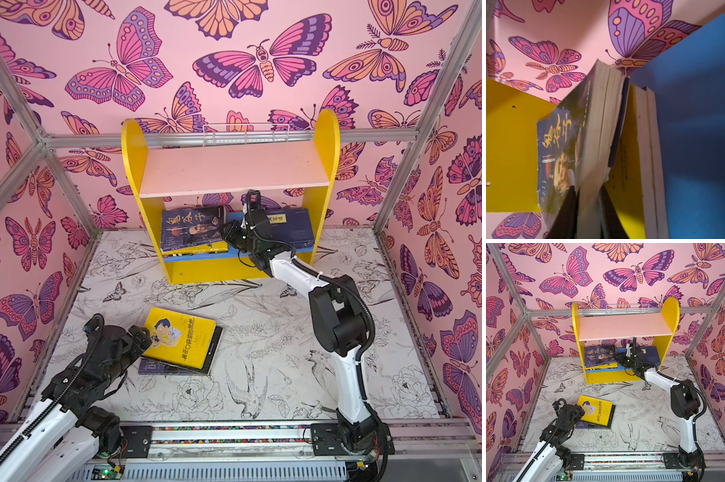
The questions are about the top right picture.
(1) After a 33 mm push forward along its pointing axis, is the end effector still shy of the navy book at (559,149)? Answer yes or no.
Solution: yes
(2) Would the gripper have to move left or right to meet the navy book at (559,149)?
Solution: left
